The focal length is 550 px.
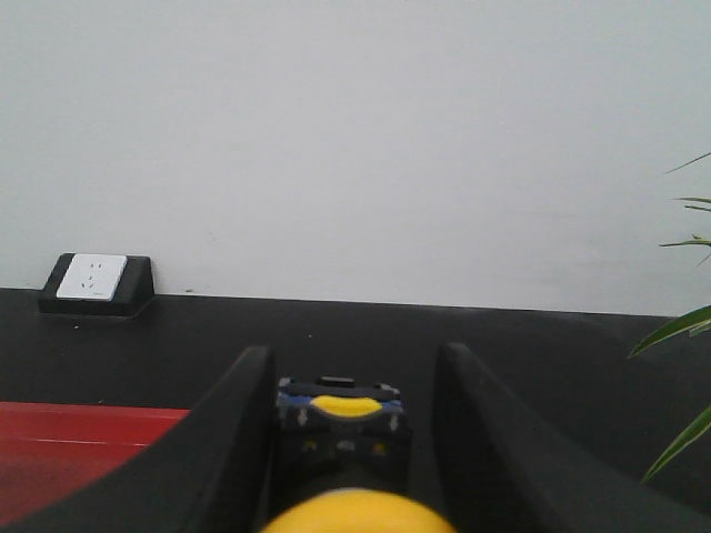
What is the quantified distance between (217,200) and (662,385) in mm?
692

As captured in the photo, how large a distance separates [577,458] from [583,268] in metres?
0.891

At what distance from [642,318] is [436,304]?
0.336 m

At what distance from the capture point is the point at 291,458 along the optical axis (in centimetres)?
9.9

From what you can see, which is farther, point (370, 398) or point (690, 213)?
point (690, 213)

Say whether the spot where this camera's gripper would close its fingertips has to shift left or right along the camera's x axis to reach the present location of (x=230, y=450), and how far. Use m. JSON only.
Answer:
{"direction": "left", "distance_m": 0.018}

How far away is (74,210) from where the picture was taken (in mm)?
905

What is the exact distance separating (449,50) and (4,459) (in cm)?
72.8

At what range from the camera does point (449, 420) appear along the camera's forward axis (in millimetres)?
104

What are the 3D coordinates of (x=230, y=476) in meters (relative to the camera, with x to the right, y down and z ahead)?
(-0.018, 0.032, 0.079)

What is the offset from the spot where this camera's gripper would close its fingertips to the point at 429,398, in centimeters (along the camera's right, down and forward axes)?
(8.7, 14.9, 55.1)

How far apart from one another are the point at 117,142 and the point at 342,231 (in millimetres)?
378

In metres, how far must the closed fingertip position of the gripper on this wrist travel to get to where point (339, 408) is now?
0.014

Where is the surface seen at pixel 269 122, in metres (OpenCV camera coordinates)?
(-0.134, -0.196, 0.835)

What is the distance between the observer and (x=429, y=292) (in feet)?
3.033

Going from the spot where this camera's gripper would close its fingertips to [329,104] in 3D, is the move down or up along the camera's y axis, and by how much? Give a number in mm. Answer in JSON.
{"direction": "up", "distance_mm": 249}

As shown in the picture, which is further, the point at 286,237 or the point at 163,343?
the point at 286,237

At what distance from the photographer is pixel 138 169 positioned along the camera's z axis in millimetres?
874

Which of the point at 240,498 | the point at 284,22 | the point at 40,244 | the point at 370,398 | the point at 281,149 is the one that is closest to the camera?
the point at 240,498

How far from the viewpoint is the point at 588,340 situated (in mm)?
827

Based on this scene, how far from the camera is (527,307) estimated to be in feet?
3.039

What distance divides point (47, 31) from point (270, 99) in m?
0.335

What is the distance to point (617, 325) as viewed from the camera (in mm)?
879

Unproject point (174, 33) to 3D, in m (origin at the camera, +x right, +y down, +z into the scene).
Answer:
(-0.262, -0.313, 0.792)

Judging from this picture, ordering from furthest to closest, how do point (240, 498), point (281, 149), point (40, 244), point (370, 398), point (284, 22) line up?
point (40, 244), point (281, 149), point (284, 22), point (370, 398), point (240, 498)

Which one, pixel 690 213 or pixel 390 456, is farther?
pixel 690 213

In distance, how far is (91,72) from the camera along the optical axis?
32.30 inches
